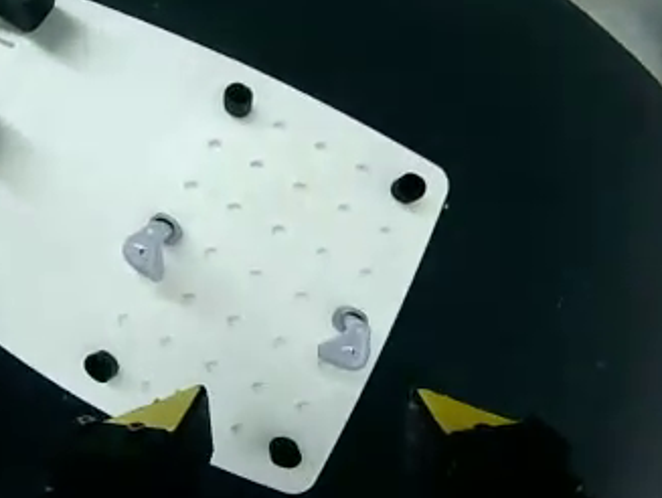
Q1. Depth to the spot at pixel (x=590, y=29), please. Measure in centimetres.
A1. 24.1 centimetres.

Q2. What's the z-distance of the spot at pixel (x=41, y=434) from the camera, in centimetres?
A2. 14.6 centimetres.

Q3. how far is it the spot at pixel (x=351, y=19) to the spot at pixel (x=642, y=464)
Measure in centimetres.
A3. 35.2 centimetres.

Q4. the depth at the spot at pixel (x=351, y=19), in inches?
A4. 7.7 inches.

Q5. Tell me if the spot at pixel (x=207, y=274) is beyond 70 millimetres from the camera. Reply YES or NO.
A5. YES.

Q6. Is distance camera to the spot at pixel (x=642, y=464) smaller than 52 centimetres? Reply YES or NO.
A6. YES.

